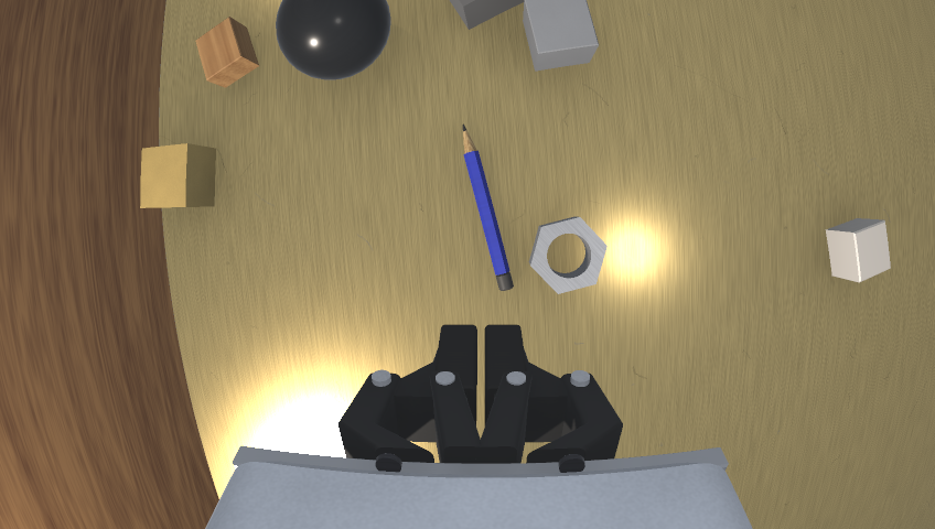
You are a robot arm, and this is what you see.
Is the tool tip left of the ball at [332, 35]? Format: JSON
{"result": false}
How far is the cube at [559, 32] from where the fingertips are in centimeters? Format: JSON
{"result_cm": 18.0}
Going 6 centimetres along the direction the fingers point: short of the block at [178, 176] still? Format: JSON
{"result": true}
How big is the gap between the gripper tips and the pencil at [486, 214] in centimeters? Format: JSON
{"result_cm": 14.2}
